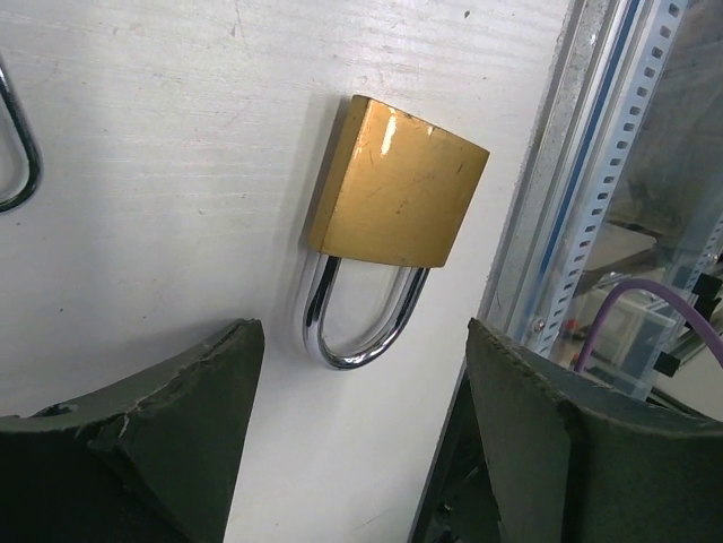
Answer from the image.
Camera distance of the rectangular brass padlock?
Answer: approx. 147mm
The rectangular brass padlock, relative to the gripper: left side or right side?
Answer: right
